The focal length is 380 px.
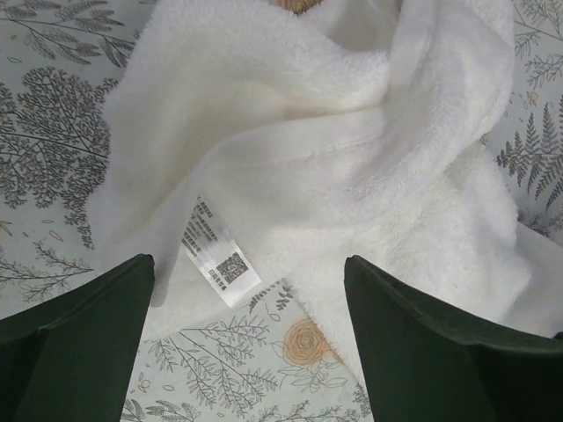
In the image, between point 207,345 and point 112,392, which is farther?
point 207,345

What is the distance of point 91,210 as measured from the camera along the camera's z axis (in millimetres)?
220

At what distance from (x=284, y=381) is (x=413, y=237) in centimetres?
14.6

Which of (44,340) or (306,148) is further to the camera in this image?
(306,148)

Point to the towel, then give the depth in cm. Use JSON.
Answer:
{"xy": [303, 132], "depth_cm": 18.9}

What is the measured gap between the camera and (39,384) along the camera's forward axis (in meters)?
0.07

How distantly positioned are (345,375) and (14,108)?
298mm

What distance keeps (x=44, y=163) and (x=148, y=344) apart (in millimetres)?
132

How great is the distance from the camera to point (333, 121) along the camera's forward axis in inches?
7.54

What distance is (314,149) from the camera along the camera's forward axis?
0.19 metres

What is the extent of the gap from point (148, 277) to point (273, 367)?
0.582ft

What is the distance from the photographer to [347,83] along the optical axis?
18.4 centimetres

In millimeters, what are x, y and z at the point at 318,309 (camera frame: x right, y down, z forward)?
(26, 72, 278)

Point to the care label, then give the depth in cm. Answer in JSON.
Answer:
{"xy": [222, 257], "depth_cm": 19.7}

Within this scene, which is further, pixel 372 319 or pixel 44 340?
pixel 372 319

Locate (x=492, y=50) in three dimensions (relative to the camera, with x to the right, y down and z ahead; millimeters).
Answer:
(107, -82, 200)

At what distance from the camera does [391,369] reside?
0.10 m

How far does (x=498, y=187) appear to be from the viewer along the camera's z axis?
0.29 m

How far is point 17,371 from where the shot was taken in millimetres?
62
